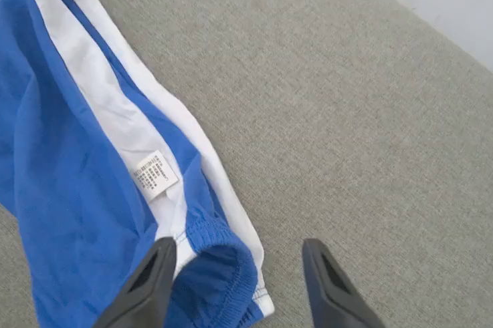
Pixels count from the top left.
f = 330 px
If the image were mirrored left to right before planning, on which side, right or left, would the garment @ (x=18, y=76) appear?
right

If this photo were printed on thin paper and viewed from the printed side, on which side would the small white label @ (x=155, y=176) be: left or right?
left

Is more or less of the small white label @ (x=155, y=176) found on the photo's right half than on its left half?
less

